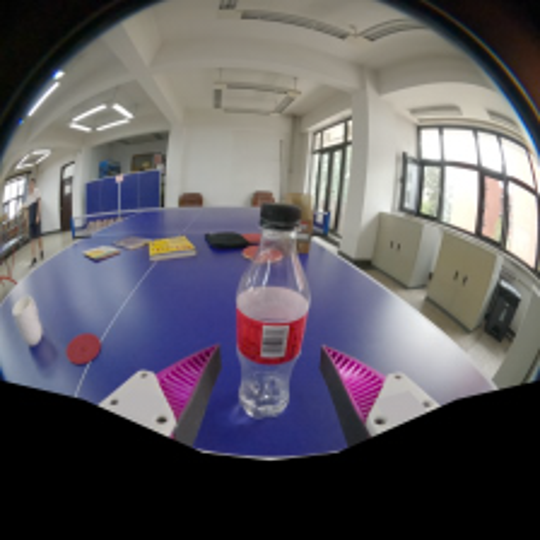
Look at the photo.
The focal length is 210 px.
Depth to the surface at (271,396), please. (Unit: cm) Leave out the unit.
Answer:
19.8
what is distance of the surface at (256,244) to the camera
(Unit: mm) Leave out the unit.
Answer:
980
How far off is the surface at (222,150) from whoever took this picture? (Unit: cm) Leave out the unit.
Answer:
552.7
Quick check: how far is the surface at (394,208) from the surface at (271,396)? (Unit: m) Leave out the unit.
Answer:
3.927
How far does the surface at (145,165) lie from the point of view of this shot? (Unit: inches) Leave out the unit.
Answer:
265.1
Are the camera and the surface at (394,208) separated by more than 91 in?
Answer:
yes
